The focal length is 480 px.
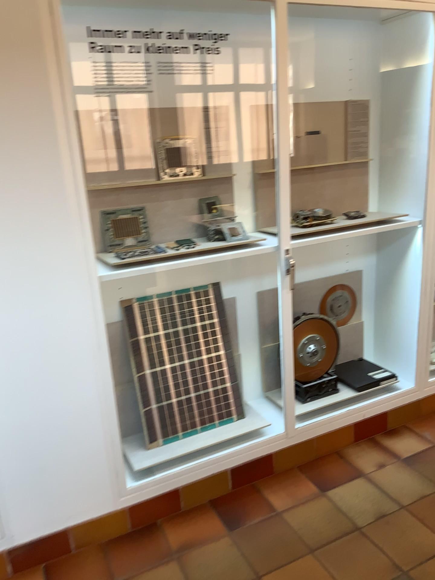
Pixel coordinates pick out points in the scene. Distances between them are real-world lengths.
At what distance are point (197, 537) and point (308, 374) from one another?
3.38 feet

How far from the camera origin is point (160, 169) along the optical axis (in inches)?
86.7

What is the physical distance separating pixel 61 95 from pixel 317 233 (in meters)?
1.26

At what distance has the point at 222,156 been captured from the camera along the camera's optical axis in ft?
7.63

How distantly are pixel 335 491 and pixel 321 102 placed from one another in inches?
76.6

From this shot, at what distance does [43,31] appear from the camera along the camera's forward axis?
156 cm

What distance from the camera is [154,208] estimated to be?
2219 millimetres

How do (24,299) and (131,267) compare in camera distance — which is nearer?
(24,299)

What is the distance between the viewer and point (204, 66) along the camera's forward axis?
2.20 meters

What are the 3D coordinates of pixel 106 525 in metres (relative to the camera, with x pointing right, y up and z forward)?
(-0.47, -1.03, 2.06)

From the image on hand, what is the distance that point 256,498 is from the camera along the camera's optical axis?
2.25m

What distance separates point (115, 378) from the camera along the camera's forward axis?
232 centimetres

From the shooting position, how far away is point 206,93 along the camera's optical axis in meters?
2.23

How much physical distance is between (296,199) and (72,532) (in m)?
1.88

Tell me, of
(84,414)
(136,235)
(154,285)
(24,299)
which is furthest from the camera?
(154,285)

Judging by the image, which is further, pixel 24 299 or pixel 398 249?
pixel 398 249

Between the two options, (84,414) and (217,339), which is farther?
(217,339)

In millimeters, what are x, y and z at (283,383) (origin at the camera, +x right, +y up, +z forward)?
(323, -480, 2334)

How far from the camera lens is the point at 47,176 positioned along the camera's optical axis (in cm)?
166

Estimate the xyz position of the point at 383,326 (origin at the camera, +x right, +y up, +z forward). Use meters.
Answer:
(1.00, -0.26, 2.89)

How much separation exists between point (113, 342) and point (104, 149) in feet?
2.90

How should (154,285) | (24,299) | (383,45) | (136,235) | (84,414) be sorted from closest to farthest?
(24,299) < (84,414) < (136,235) < (154,285) < (383,45)

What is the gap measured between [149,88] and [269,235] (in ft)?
2.81
